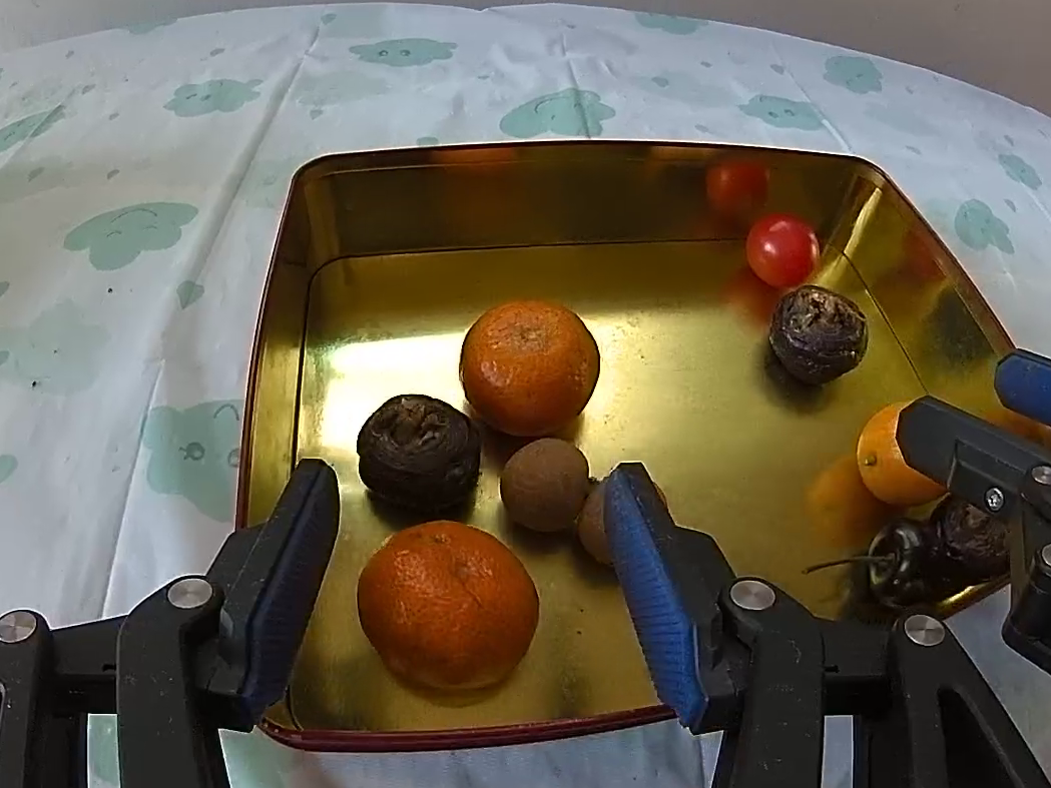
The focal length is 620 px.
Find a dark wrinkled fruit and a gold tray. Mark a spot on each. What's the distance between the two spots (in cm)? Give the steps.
Dark wrinkled fruit: at (417, 447), depth ≈ 16.1 cm
Gold tray: at (395, 247), depth ≈ 23.3 cm
Offset across the image ≈ 6.2 cm
Depth offset = 23.3 − 16.1 = 7.2 cm
Total distance = √(offset across the image² + depth offset²) = √(6.2² + 7.2²) = 9.5 cm
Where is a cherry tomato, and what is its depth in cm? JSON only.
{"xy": [784, 247], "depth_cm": 21.7}
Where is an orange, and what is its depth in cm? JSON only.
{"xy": [445, 600], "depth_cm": 12.0}
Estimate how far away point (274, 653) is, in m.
0.071
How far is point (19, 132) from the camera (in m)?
0.323
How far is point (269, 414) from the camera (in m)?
0.150
